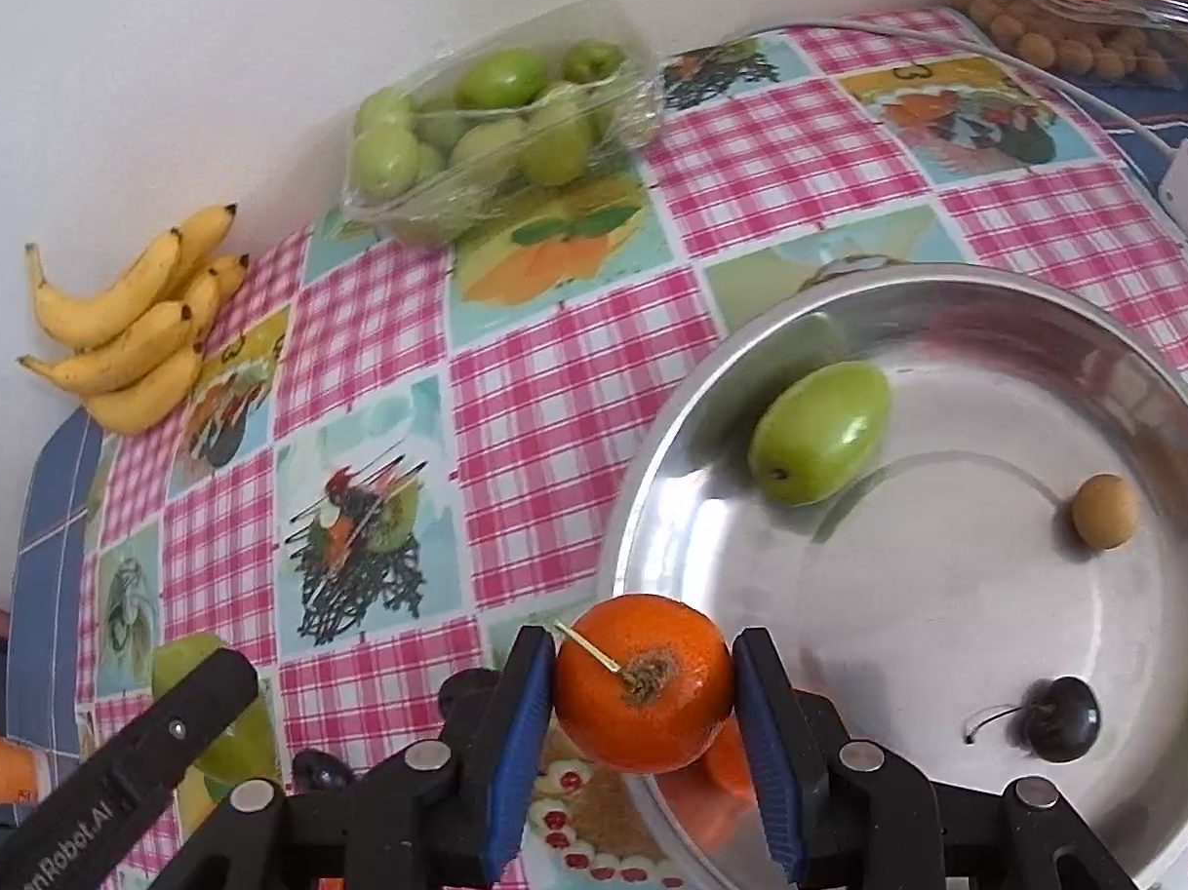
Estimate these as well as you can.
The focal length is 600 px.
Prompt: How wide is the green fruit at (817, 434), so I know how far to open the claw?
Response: It's about 1.4 in across.

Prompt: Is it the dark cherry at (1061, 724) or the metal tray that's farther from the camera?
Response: The metal tray is deeper.

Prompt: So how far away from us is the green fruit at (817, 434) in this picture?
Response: Roughly 7.2 in.

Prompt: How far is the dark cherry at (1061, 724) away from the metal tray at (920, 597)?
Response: Roughly 2.7 in in a straight line.

